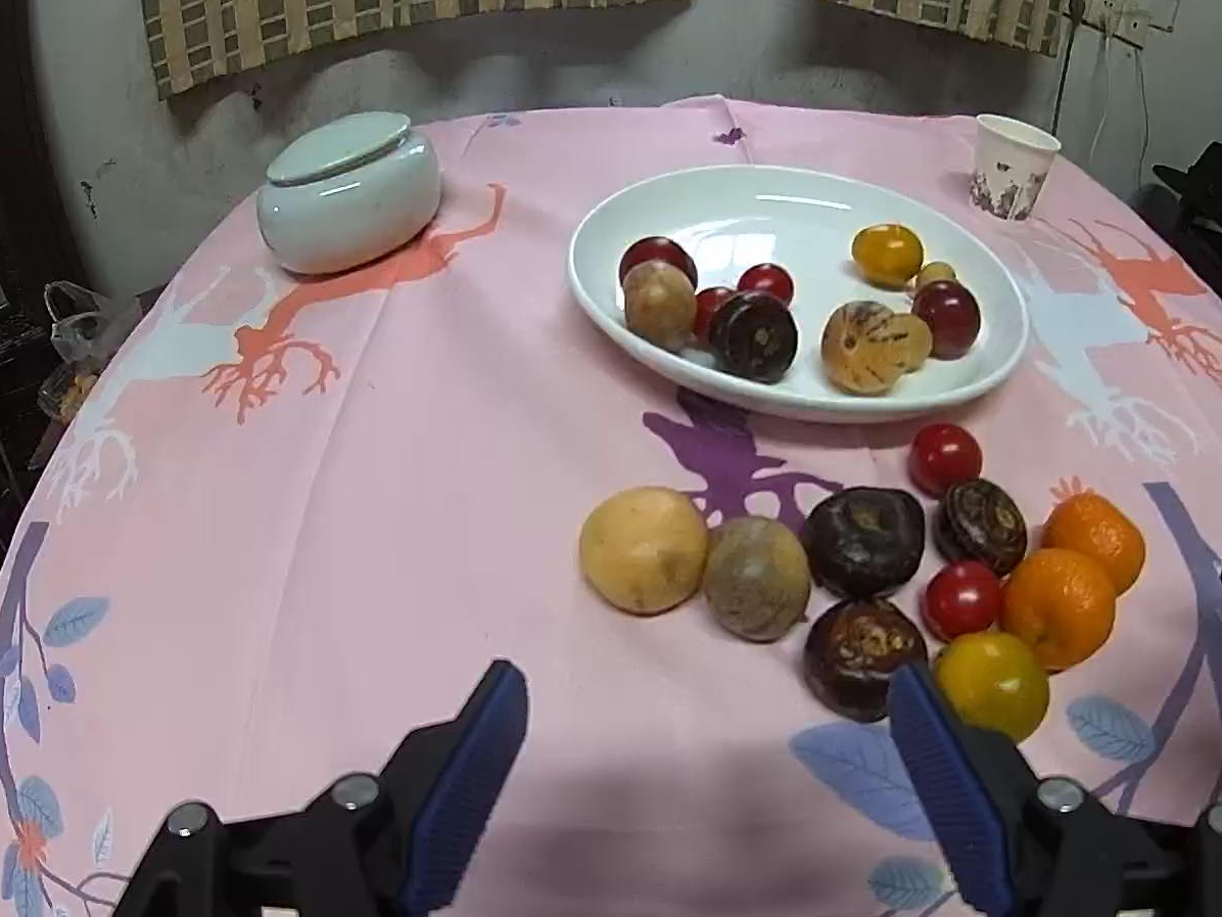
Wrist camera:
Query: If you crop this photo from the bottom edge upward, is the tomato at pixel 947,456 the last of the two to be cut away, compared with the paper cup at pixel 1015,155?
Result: no
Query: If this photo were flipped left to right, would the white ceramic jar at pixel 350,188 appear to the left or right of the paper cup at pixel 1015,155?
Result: right
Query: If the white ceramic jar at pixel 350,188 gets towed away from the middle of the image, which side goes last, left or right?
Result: right
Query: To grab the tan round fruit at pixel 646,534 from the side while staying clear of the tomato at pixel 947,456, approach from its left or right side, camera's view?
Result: left
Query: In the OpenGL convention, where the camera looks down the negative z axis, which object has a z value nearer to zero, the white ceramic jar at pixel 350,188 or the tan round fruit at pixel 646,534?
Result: the tan round fruit
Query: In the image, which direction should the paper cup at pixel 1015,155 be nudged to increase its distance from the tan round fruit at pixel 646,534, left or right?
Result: right
